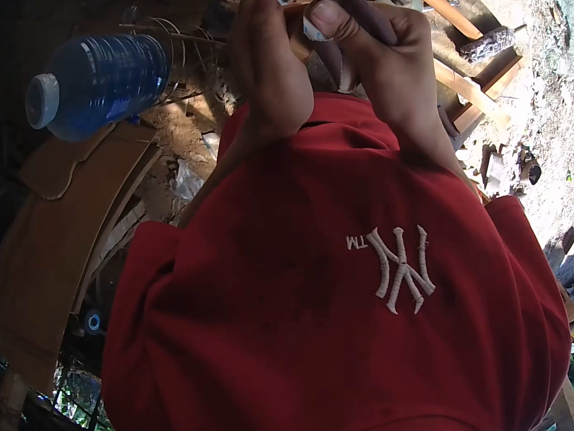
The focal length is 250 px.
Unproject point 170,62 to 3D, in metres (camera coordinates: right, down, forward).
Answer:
(-0.364, -0.455, 0.599)

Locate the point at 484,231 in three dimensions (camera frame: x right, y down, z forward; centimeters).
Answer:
(13.5, 1.0, 13.5)

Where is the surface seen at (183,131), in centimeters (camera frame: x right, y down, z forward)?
(-60.5, -47.7, 130.8)

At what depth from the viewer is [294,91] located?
13.3 cm

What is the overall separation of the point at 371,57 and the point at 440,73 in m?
0.543

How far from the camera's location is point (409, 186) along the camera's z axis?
159mm

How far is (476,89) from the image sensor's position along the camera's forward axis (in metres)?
0.475

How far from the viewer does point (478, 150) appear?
3.997ft

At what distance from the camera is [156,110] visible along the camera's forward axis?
4.103 ft

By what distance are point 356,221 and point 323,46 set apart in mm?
137

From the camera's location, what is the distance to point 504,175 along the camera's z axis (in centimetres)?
131.2

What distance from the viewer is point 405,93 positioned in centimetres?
12.8

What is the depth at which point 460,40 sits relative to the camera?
431mm

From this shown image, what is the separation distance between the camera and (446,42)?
1.462 feet
